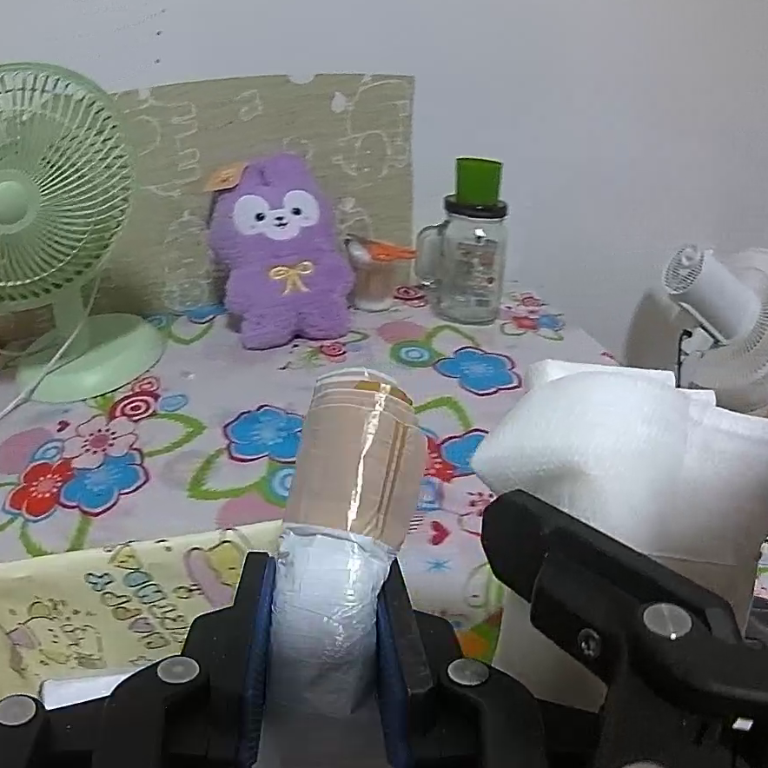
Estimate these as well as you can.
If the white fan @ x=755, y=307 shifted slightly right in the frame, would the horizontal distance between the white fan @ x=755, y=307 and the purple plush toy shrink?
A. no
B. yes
A.
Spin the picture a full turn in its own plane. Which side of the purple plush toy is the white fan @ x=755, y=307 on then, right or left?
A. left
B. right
B.
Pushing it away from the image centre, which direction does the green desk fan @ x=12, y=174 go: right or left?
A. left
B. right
A.
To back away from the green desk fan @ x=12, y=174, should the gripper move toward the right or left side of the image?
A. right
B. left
A.
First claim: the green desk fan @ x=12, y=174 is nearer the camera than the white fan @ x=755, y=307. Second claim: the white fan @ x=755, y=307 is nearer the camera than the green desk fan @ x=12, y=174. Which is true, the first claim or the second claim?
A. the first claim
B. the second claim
A.
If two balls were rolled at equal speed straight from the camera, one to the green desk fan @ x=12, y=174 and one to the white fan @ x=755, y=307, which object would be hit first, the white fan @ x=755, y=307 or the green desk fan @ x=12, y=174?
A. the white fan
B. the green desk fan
B.
